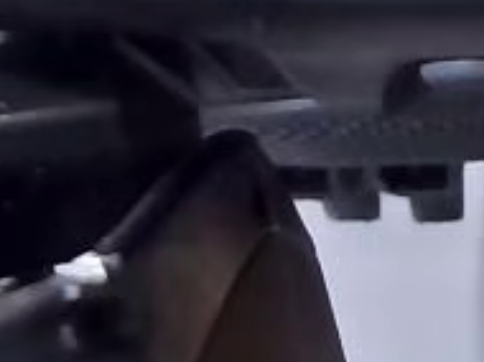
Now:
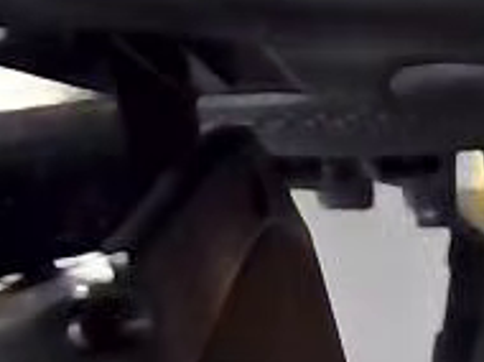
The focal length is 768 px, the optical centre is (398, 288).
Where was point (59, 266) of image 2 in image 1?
on the gripper
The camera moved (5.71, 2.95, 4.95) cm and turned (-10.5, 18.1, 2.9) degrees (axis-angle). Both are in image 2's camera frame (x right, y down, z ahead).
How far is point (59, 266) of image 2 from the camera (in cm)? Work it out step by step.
Same point in image 1: it moves with the camera, so can't triangulate
Depth ≈ 5.8 cm
